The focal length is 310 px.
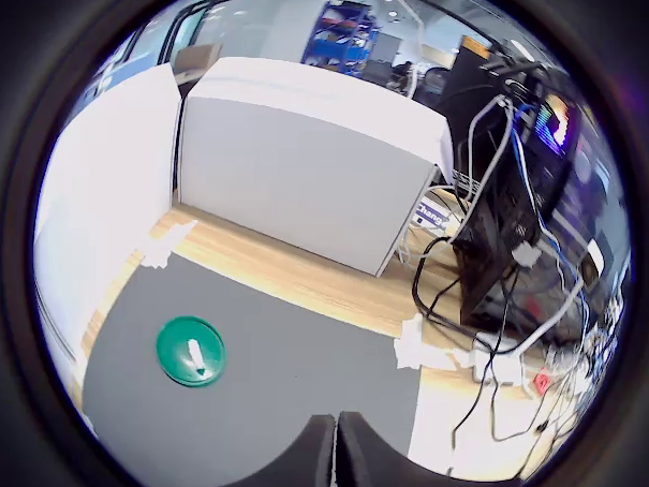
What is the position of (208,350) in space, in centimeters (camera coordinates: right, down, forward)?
(-12.3, 11.1, 27.8)

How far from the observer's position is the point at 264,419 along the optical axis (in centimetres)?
23.9

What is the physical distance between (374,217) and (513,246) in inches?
7.35

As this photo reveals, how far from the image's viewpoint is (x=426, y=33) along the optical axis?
3179 mm

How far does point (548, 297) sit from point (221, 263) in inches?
19.23

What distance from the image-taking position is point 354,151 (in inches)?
12.51

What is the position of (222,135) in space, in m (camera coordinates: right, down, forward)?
(-0.131, -0.140, 0.343)

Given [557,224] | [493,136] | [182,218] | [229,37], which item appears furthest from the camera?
[229,37]

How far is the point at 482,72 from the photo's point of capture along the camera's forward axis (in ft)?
1.017

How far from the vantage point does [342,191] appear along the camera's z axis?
35.4 cm

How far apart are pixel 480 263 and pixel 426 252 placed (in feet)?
0.313

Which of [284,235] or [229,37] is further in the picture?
[229,37]

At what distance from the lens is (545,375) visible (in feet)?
1.035

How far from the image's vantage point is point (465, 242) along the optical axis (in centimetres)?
46.9

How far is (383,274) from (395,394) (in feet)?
0.619

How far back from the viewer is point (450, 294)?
433 mm

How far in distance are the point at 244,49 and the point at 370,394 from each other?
14.419 ft

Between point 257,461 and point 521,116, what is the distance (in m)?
0.538

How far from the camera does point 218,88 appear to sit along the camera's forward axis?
312mm

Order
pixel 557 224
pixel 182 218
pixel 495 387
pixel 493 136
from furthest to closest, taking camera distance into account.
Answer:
pixel 182 218
pixel 493 136
pixel 495 387
pixel 557 224

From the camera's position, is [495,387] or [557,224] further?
[495,387]

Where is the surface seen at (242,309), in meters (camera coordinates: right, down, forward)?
(-0.094, 0.075, 0.334)

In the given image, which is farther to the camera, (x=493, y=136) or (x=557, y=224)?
(x=493, y=136)
